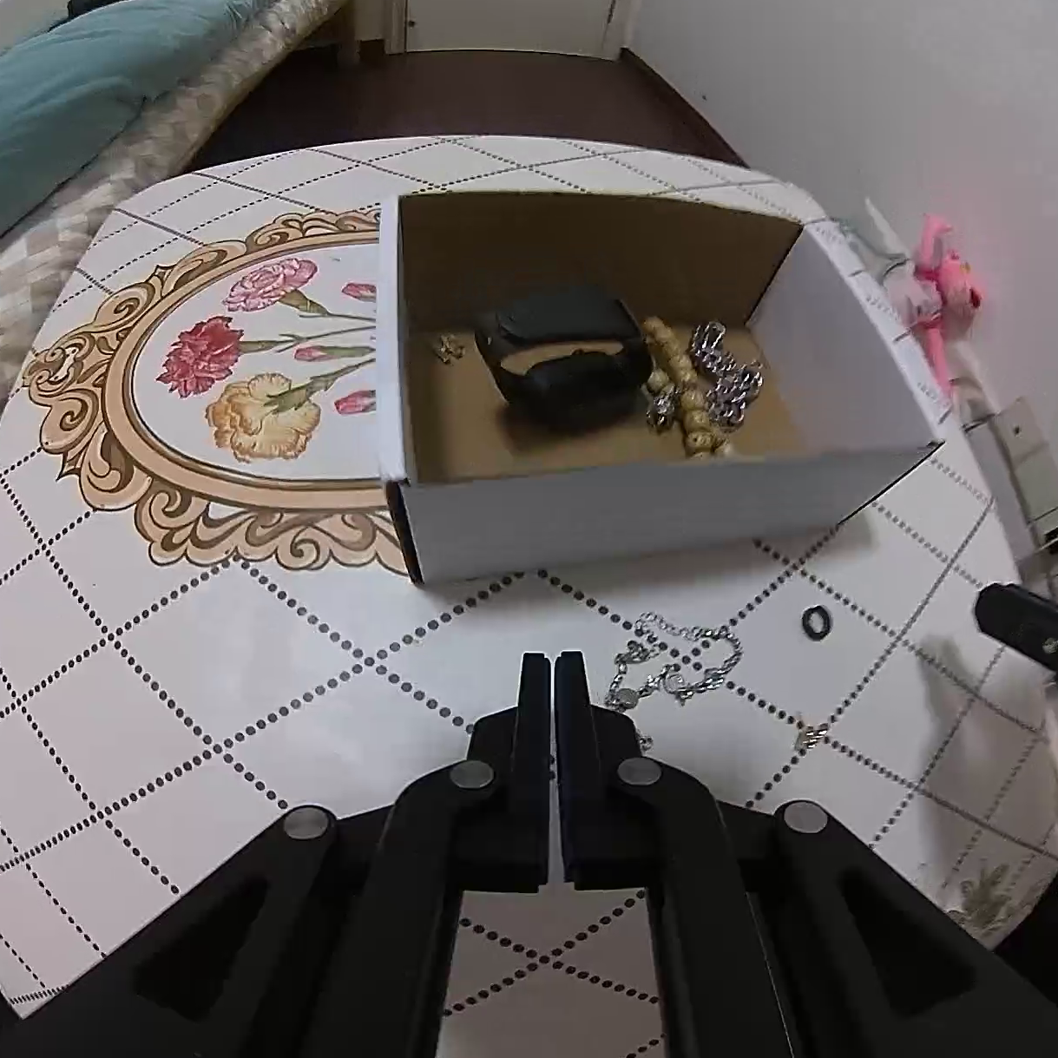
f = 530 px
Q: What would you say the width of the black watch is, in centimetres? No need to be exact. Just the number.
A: 5
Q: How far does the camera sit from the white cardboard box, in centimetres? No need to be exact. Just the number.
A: 19
